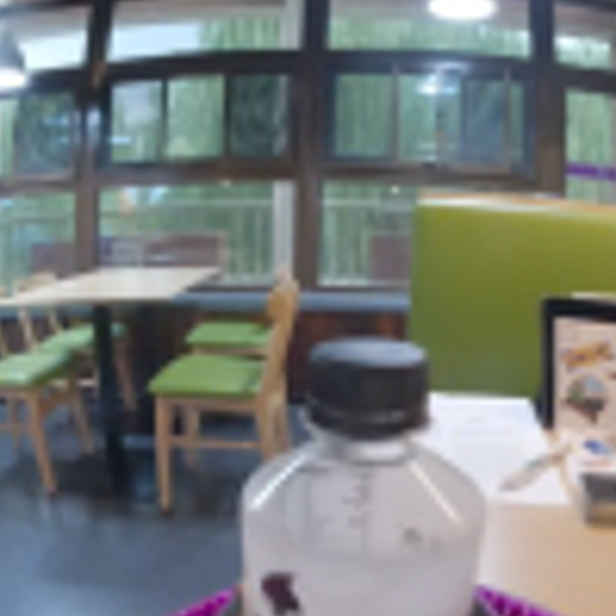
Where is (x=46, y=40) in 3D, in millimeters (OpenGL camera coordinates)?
(-1734, 1799, -2917)

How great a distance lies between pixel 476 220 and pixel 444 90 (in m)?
2.098

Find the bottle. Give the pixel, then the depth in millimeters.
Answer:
(364,612), 100 millimeters

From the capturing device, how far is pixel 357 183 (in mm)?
3075

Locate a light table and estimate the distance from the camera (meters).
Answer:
(581, 594), 0.287 meters

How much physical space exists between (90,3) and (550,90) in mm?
2873

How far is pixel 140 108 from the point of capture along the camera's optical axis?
10.138 ft

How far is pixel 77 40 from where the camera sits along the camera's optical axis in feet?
9.569

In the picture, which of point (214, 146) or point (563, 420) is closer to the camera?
point (563, 420)

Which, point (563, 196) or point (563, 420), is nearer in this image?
point (563, 420)

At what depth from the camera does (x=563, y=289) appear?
44.80 inches

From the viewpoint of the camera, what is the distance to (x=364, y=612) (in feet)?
0.328

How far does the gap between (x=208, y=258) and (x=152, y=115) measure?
0.970 meters

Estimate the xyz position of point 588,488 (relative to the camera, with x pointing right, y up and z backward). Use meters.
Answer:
(0.240, -0.151, -0.404)

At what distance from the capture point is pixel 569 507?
1.324 feet

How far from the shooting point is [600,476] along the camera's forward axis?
426mm

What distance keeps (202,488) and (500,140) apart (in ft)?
8.081

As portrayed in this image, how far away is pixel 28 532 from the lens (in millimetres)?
1671

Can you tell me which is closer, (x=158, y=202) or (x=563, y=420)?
(x=563, y=420)
